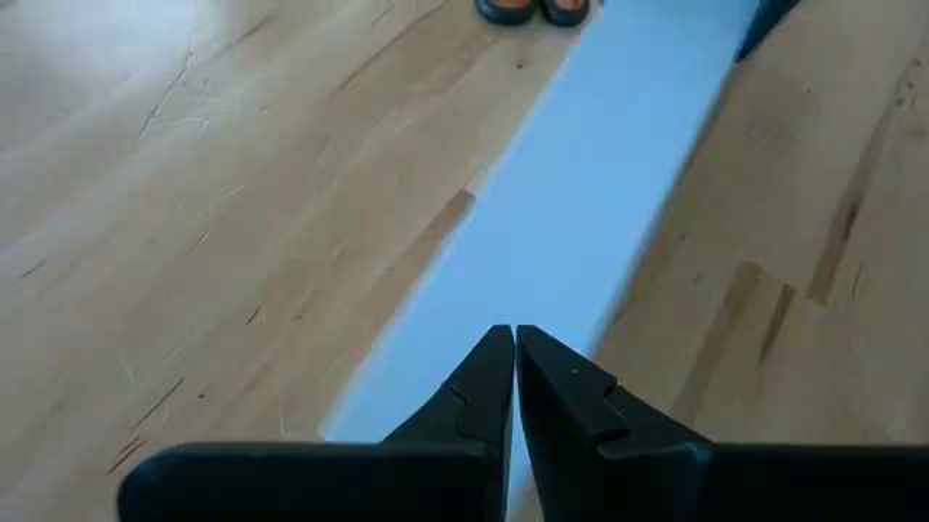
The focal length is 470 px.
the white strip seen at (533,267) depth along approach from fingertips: 25 millimeters
